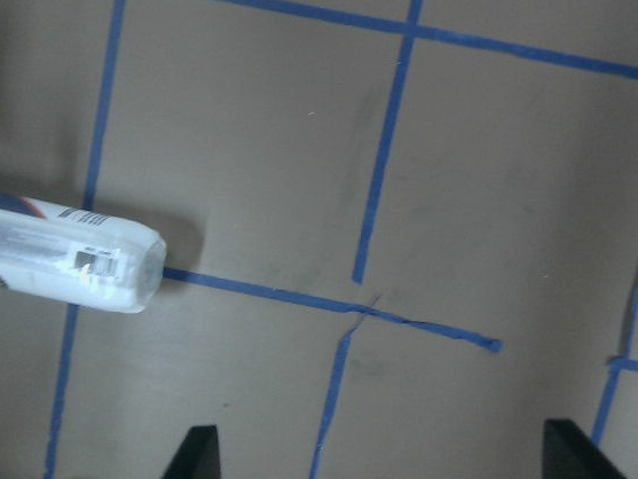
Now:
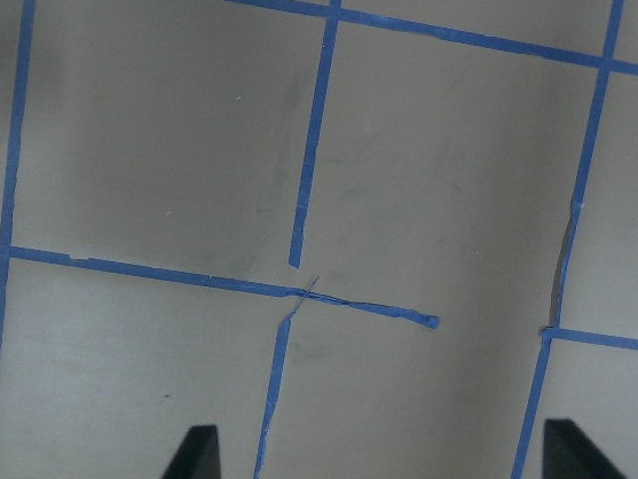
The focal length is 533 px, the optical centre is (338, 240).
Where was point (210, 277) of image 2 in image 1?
[274, 290]
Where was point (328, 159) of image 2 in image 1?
[396, 177]
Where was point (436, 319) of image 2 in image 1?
[500, 342]
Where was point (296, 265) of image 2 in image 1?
[359, 281]
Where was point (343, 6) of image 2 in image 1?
[420, 23]
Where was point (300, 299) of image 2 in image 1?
[362, 316]
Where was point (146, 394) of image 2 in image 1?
[206, 402]
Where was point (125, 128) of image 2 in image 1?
[199, 141]
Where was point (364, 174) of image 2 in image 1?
[433, 193]
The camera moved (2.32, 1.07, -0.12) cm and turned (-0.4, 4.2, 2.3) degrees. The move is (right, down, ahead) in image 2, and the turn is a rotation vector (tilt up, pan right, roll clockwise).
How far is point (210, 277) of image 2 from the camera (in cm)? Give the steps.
Same point in image 1: (274, 290)
Lens distortion: small
With the camera's turn undone = (274, 290) rotated by (0.4, -4.2, -2.3) degrees = (236, 290)
Disparity in x = 236 - 210 = 26 px
Pixels from centre = 236 - 338 = -102 px
Depth = (focal length × move right - pixels from centre × move ahead) / disparity = (533 × 2.32 - (-102) × (-0.12)) / 26 = (1236.56 - 12.24) / 26 = 1224.32 / 26 = 47.1 cm
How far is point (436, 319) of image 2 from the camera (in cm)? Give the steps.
Same point in image 1: (500, 342)
Lens distortion: small
With the camera's turn undone = (500, 342) rotated by (0.4, -4.2, -2.3) degrees = (462, 331)
Disparity in x = 462 - 436 = 26 px
Pixels from centre = 462 - 338 = 124 px
Depth = (focal length × move right - pixels from centre × move ahead) / disparity = (533 × 2.32 - 124 × (-0.12)) / 26 = (1236.56 - (-14.88)) / 26 = 1251.44 / 26 = 48.1 cm
